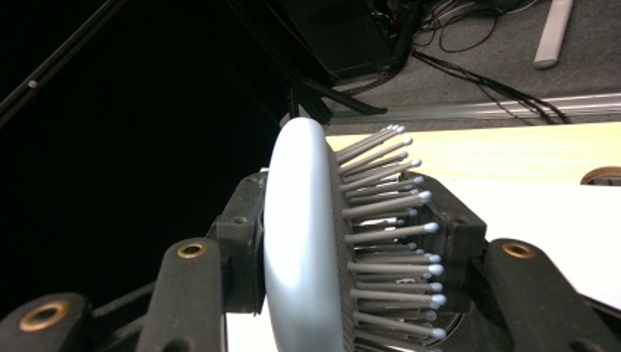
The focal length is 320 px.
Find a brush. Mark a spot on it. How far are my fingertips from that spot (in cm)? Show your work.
Where the fingertips would meet: pixel (334, 193), depth: about 11.2 cm
Brush: pixel (356, 298), depth: about 7.8 cm
Forward = object depth - fingertip depth = 7.8 - 11.2 = -3.4 cm
Right of the fingertips: about 0.3 cm
Down from the fingertips: about 2.4 cm
Straight-line distance = sqrt(forward^2 + right^2 + down^2) = sqrt((-3.4)^2 + 0.3^2 + 2.4^2) = 4.2 cm
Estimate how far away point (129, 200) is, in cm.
112.7
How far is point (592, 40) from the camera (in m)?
1.131
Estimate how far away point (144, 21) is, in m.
1.101
